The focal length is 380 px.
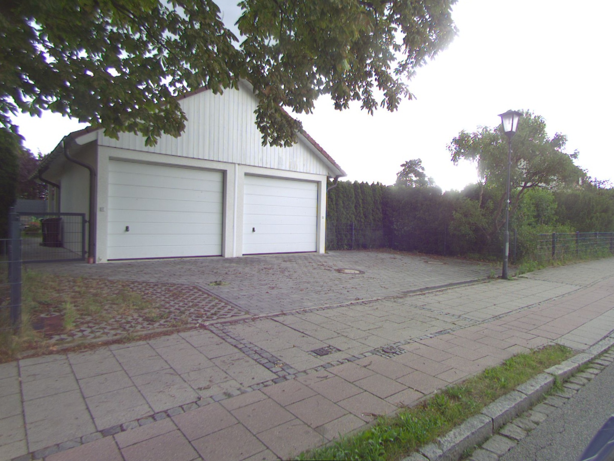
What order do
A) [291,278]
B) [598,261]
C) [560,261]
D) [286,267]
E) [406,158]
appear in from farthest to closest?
[406,158] → [598,261] → [560,261] → [286,267] → [291,278]

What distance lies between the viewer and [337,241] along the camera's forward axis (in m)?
14.8

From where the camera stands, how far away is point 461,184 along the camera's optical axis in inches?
656

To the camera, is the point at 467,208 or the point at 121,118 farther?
the point at 467,208

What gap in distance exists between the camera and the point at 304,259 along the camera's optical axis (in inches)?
423

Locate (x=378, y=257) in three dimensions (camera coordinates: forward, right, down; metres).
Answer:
(12.20, 2.29, 0.85)

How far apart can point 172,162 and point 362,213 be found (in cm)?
838

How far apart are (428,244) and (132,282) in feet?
37.6

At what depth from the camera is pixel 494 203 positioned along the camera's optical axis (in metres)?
14.1

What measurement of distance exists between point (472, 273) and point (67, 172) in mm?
12321

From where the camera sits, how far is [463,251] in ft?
47.1

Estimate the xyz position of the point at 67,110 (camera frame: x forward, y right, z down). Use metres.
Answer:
(5.15, -3.18, -1.54)

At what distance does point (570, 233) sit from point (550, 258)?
3.62 m

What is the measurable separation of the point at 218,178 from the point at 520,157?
955cm

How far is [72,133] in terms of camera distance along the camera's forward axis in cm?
776

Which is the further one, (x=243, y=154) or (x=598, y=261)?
(x=598, y=261)

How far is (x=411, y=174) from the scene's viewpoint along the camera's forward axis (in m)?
52.4

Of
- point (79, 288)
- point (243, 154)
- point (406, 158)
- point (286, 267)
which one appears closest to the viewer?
point (79, 288)

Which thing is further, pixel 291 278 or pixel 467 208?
pixel 467 208

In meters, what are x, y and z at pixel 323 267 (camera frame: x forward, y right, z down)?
(9.63, 0.43, 0.89)

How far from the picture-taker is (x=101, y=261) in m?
8.52

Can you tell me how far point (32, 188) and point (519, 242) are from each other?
32241 millimetres

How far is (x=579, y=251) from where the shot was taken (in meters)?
14.1
